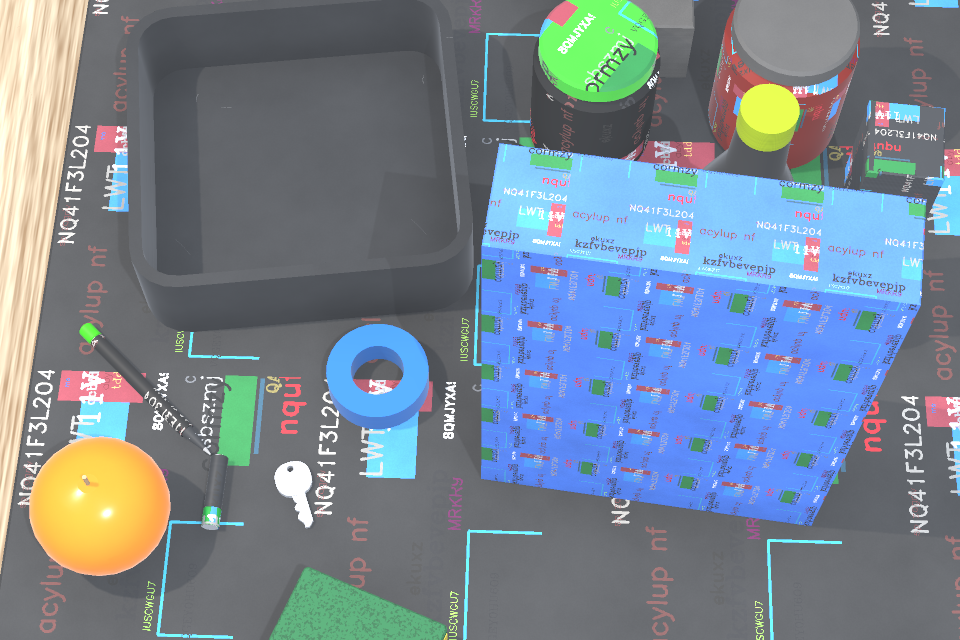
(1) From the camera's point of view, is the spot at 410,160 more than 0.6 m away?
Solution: yes
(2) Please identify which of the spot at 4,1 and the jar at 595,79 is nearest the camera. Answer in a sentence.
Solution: The nearer one is the jar at 595,79.
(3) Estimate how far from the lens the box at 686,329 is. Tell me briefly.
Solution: Estimated at 0.853 m.
